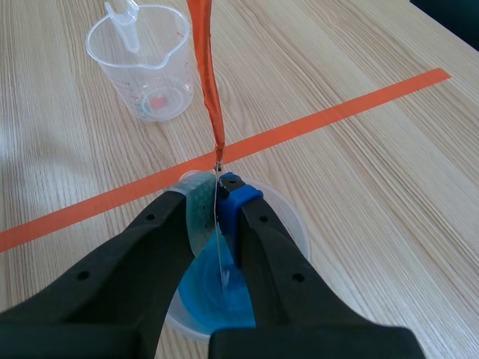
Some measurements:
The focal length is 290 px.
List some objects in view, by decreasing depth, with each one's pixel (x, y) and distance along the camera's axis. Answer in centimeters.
- clear plastic measuring cup: [143, 50], 31.5 cm
- orange tape strip: [63, 218], 27.0 cm
- cup with blue liquid: [212, 295], 22.1 cm

